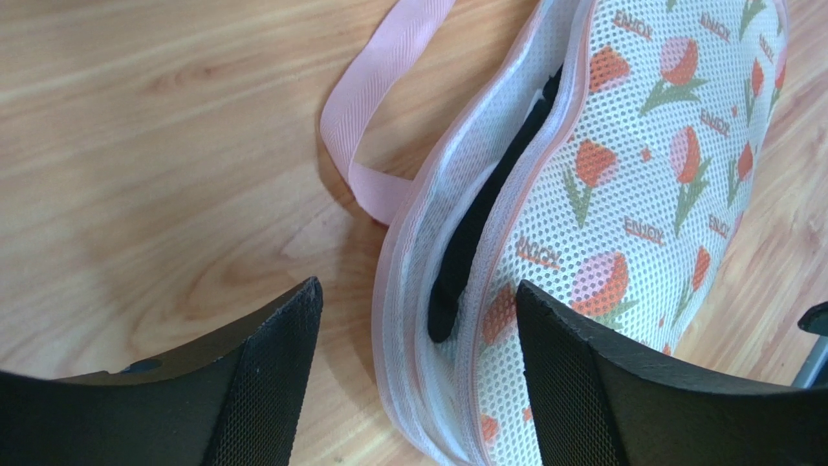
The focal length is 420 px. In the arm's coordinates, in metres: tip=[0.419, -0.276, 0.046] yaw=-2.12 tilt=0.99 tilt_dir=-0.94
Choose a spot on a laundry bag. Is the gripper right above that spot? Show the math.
Laundry bag: at (632, 193)
Where the gripper would land: (411, 289)
Error right in the picture ~ 0.091 m
Error up in the picture ~ 0.038 m
Picture right, in the arm's axes = (cos(yaw), sin(yaw)) = (cos(-2.12), sin(-2.12)) = (-0.522, -0.853)
Picture up, in the arm's axes = (-sin(yaw), cos(yaw)) = (0.853, -0.522)
Move = error right * picture right + error up * picture up = 0.091 * (-0.522, -0.853) + 0.038 * (0.853, -0.522) = (-0.015, -0.097) m
New position = tip + move = (0.419, -0.276) + (-0.015, -0.097) = (0.404, -0.373) m
Distance to move = sqrt((-0.015)**2 + (-0.097)**2) = 0.098 m
Lined up (within 0.02 m)? 0.098 >= 0.02, so no
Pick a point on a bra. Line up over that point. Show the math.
Bra: at (486, 214)
Where the gripper would land: (411, 289)
Error right in the picture ~ 0.032 m
Error up in the picture ~ 0.028 m
Picture right, in the arm's axes = (cos(yaw), sin(yaw)) = (cos(-2.12), sin(-2.12)) = (-0.522, -0.853)
Picture up, in the arm's axes = (-sin(yaw), cos(yaw)) = (0.853, -0.522)
Move = error right * picture right + error up * picture up = 0.032 * (-0.522, -0.853) + 0.028 * (0.853, -0.522) = (0.007, -0.042) m
New position = tip + move = (0.419, -0.276) + (0.007, -0.042) = (0.426, -0.318) m
Distance to move = sqrt(0.007**2 + (-0.042)**2) = 0.043 m
Lined up before the move (within 0.02 m)? 0.043 >= 0.02, so no
